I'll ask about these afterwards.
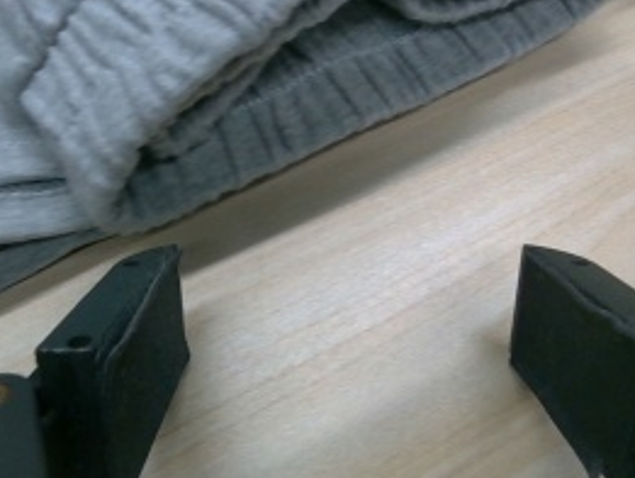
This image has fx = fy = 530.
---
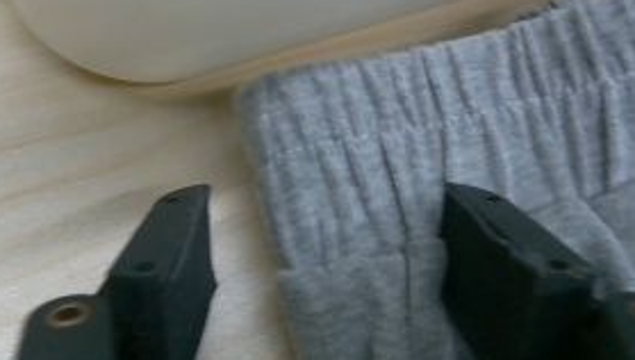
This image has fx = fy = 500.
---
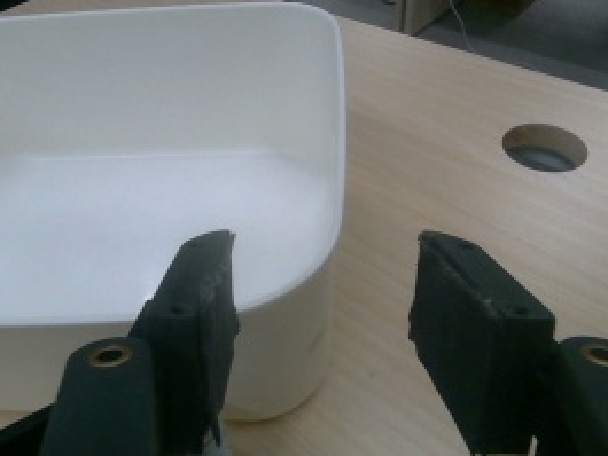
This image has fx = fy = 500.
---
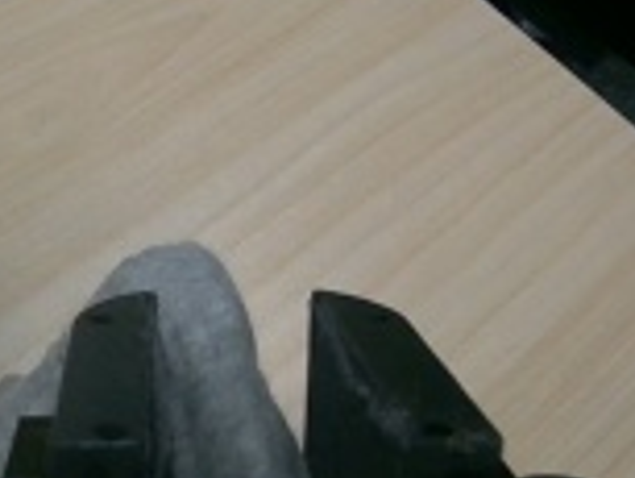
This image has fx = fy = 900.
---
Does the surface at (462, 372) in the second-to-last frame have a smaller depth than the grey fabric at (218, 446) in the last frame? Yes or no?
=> Yes
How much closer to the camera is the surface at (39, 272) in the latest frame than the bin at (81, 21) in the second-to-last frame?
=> 2.7 inches
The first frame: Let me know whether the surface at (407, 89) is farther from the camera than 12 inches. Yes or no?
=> No
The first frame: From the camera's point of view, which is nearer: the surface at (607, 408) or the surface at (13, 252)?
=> The surface at (607, 408)
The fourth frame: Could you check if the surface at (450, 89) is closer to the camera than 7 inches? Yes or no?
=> No
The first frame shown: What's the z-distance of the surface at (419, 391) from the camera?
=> Approx. 4.1 inches
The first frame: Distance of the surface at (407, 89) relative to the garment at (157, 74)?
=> Approx. 2.5 inches
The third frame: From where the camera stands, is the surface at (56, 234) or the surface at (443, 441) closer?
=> The surface at (443, 441)
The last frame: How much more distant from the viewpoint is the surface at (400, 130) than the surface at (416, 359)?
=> Approx. 6.9 inches
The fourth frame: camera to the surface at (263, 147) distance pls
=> Approx. 9.9 inches
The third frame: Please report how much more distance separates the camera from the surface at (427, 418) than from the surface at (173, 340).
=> Approx. 5.4 inches
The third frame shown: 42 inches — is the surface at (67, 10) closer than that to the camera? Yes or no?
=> Yes
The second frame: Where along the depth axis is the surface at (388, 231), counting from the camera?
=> Approx. 4.0 inches
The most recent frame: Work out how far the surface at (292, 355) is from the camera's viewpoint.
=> Approx. 8.7 inches
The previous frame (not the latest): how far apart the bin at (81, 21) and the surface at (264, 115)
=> Approx. 4.7 inches
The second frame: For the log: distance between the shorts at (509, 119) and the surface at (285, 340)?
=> Approx. 3.1 inches
